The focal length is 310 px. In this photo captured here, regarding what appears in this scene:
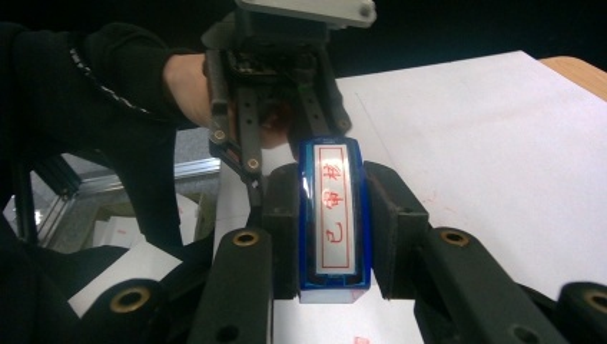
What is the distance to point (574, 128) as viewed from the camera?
368mm

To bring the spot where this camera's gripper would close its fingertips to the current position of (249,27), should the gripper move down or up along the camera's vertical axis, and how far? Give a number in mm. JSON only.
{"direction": "up", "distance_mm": 73}

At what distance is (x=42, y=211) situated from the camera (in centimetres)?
135.7

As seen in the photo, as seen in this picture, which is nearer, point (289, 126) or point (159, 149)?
point (289, 126)

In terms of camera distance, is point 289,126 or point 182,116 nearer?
point 289,126

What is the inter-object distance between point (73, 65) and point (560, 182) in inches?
18.25

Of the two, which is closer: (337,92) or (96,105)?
(337,92)

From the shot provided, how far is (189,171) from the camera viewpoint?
140.0cm

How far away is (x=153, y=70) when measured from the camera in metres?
0.241

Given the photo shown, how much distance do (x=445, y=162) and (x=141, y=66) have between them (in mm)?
314

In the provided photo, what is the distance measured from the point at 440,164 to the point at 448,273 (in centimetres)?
31.3

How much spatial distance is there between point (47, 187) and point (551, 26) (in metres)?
1.962

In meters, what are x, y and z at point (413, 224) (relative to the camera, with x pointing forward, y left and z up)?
(0.073, -0.026, -0.012)

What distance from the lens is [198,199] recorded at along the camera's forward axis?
1.212 metres

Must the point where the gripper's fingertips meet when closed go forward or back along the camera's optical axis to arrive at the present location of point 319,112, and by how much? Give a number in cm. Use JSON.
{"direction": "forward", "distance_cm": 6.8}

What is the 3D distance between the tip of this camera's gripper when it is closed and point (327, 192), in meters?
0.023

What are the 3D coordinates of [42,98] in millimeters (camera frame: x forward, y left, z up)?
(270, 228, 64)

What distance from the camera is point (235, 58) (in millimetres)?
170

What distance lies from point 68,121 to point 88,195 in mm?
1370

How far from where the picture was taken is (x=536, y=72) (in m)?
0.462

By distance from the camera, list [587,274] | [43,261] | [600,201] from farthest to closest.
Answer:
[43,261] > [600,201] > [587,274]

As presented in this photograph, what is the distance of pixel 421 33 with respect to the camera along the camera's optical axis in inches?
26.36

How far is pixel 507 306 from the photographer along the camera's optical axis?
51 millimetres

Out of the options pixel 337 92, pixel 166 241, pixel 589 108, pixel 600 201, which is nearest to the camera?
pixel 337 92

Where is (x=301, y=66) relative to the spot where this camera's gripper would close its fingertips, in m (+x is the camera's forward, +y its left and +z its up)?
(0.066, 0.010, 0.067)

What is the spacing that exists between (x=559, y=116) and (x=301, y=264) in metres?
0.451

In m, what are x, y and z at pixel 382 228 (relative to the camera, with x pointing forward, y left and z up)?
(0.080, -0.021, -0.015)
